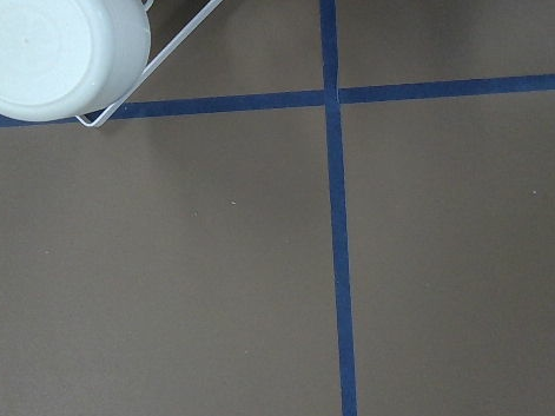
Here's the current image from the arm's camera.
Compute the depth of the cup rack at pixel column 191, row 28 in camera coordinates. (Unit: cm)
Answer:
The depth is 33.3 cm.
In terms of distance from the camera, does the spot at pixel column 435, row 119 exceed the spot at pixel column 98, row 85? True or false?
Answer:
True.
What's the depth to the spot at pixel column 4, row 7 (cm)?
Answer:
Close to 17.7 cm.
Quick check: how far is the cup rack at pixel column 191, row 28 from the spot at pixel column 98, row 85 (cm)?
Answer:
My estimate is 15.5 cm.
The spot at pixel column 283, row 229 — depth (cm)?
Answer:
35.5 cm.
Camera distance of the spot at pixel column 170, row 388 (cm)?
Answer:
I'd say 36.8 cm.
